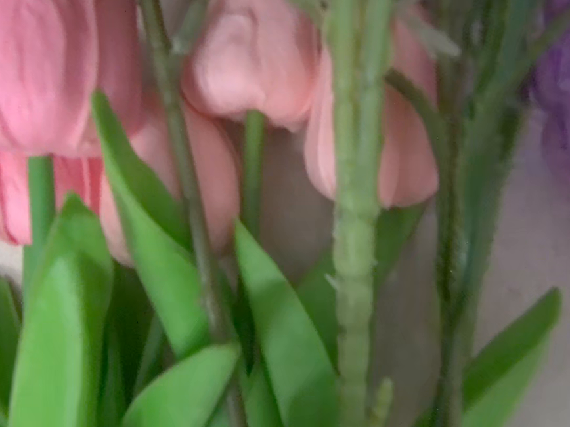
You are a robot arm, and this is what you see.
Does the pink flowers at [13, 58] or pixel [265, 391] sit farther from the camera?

pixel [265, 391]

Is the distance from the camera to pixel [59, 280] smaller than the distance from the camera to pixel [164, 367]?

yes

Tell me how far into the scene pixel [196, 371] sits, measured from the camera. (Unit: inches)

3.8

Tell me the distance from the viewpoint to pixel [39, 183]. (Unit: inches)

3.9

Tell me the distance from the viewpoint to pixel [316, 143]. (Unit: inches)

3.7

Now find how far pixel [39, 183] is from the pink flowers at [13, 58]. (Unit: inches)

1.0

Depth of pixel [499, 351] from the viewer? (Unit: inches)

3.9

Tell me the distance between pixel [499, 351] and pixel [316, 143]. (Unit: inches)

2.5

